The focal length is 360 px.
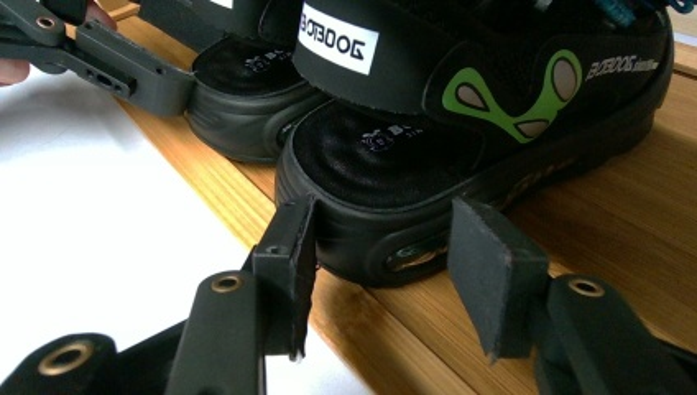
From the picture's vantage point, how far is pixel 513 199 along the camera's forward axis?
0.365 feet

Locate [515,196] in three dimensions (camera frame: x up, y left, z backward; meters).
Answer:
(0.000, -0.051, -0.109)

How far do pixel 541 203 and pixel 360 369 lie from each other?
0.313 feet

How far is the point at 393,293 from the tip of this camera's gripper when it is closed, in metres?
0.029

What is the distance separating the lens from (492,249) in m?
0.072

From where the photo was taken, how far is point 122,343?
0.122m

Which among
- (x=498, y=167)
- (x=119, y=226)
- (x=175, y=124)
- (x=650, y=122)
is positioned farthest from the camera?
(x=175, y=124)

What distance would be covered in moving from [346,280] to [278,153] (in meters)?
0.062

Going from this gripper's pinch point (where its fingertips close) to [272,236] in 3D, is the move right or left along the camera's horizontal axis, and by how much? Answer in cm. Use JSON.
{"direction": "left", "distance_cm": 2.5}

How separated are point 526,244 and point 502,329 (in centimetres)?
1.7

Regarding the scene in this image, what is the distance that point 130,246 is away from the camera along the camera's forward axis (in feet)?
0.482

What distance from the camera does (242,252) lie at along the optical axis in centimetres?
14.1

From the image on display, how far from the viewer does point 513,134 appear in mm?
91

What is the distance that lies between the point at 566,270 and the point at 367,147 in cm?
8.4

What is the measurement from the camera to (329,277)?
4.89 inches

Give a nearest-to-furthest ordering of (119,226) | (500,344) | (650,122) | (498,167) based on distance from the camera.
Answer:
(500,344) < (498,167) < (650,122) < (119,226)

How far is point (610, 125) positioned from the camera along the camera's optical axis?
106 millimetres

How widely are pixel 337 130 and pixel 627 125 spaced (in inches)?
3.62

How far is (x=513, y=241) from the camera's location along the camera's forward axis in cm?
7.0

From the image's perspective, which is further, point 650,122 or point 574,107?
point 650,122

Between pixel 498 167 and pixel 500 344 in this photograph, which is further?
pixel 498 167

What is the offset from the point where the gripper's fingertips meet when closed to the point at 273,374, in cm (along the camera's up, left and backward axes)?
(-5.0, 3.2, -0.1)

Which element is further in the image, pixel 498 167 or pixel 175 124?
pixel 175 124

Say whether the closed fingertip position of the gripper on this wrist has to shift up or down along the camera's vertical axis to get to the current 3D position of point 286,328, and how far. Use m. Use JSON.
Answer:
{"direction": "down", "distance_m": 0.019}

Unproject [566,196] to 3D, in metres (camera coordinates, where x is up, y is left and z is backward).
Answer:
(0.000, -0.088, -0.143)

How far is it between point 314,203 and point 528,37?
7.3 cm

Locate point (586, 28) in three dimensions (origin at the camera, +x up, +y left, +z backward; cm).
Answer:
(4.7, -6.7, -9.9)
